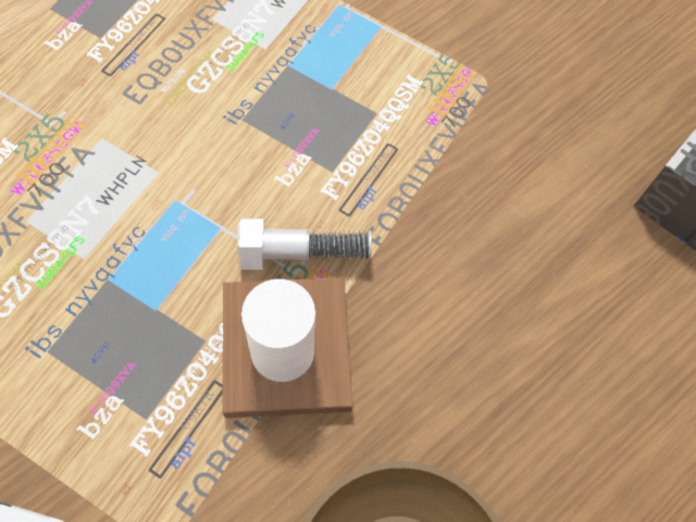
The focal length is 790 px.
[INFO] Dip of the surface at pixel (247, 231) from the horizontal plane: 0°
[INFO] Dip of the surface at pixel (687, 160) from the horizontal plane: 0°
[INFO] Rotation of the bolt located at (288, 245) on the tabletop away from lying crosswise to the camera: 0°
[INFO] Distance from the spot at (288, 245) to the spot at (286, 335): 8 cm
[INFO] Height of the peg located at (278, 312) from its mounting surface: 5 cm
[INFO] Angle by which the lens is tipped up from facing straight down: 24°
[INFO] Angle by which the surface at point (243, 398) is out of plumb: 90°
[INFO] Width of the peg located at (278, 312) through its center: 3 cm
